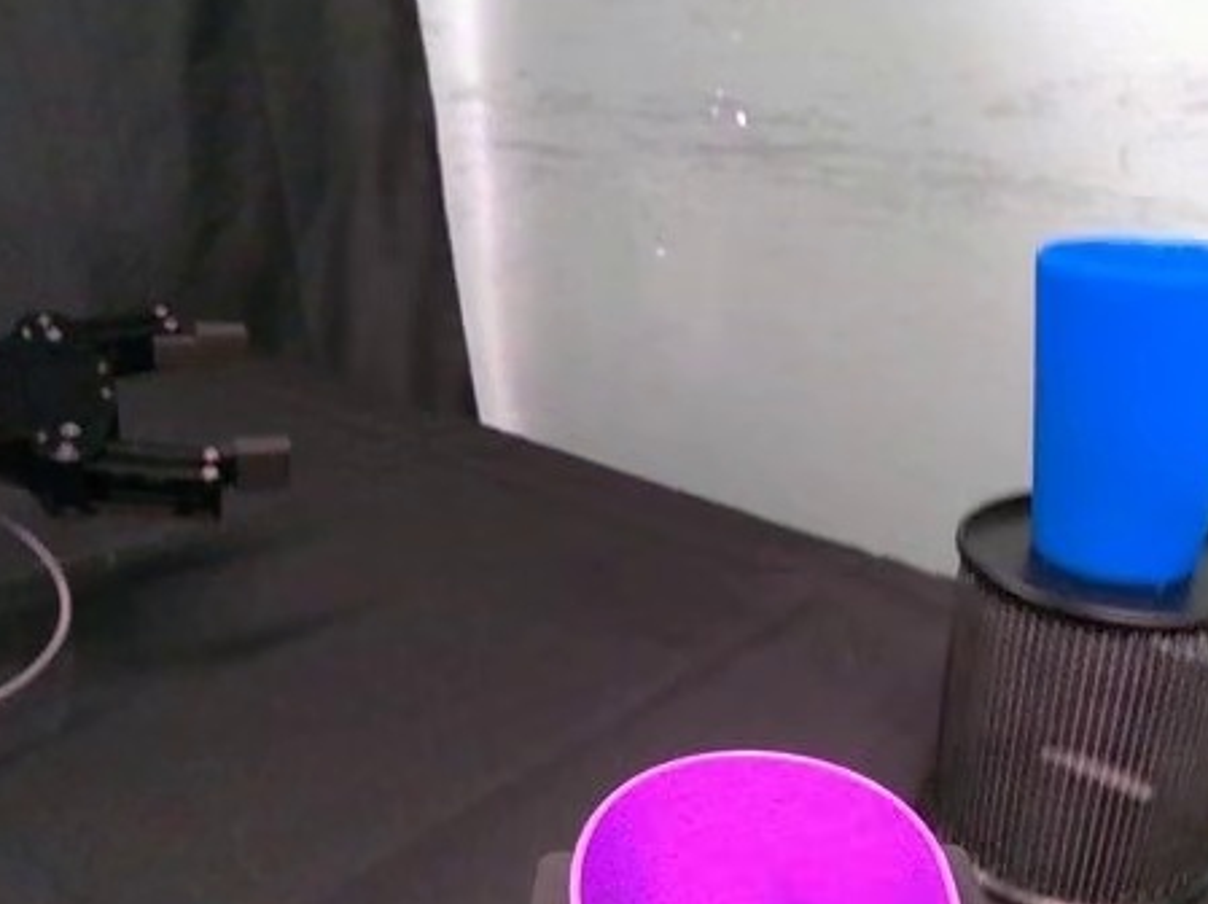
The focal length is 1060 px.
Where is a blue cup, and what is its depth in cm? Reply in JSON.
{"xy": [1158, 332], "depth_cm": 24.3}
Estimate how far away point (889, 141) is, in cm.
75.6
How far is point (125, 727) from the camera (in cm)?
37.7
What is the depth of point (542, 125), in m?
0.971
